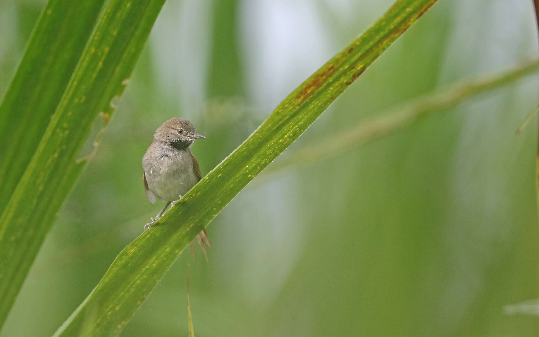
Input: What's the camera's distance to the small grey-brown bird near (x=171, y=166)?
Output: 544 mm
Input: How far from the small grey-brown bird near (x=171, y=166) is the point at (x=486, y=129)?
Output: 258 mm
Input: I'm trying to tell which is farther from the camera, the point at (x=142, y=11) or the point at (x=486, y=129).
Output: the point at (x=486, y=129)
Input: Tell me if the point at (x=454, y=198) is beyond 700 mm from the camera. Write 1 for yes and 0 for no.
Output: 0
